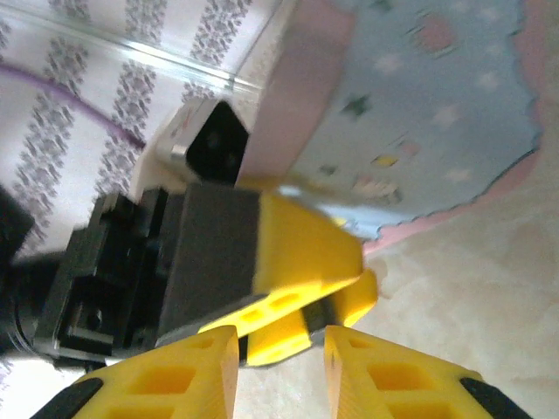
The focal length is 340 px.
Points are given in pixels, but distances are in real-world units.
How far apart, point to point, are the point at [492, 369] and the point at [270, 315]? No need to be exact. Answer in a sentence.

In the real scene, the point at [492, 369] and the point at [270, 315] are separated by 0.11 m, point to point.

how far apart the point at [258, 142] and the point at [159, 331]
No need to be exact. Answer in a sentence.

The point at [159, 331] lies at a distance from the point at [258, 142] of about 0.07 m.

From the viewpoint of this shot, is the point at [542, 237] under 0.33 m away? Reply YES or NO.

YES

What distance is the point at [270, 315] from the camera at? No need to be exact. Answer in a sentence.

Along the camera's viewing axis, the point at [270, 315] is 0.11 m out.

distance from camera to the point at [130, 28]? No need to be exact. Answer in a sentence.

The point at [130, 28] lies at roughly 0.69 m from the camera.

